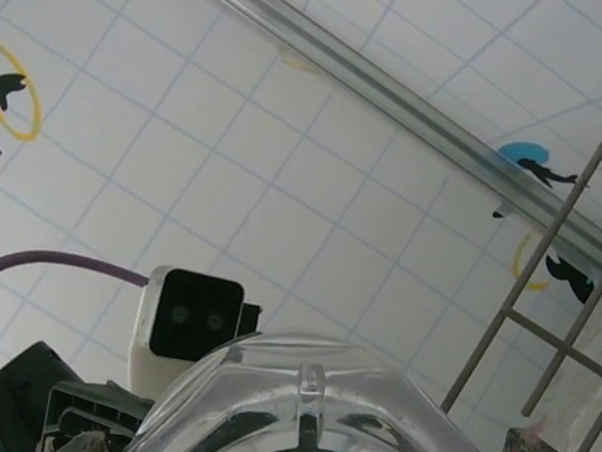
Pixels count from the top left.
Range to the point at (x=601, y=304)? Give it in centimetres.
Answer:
approximately 61.5 cm
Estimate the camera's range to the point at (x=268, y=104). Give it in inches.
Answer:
approximately 25.6 in
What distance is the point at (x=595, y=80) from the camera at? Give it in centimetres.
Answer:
approximately 44.5 cm
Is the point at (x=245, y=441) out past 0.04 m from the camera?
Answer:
yes
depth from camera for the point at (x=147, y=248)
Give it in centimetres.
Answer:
approximately 62.7 cm
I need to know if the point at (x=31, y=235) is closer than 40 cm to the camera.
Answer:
no
